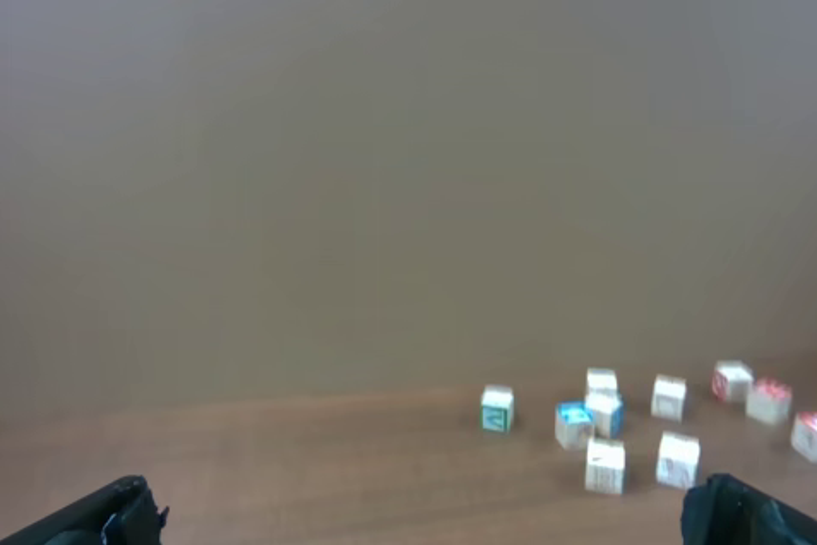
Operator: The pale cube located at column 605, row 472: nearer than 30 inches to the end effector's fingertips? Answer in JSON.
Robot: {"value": true}
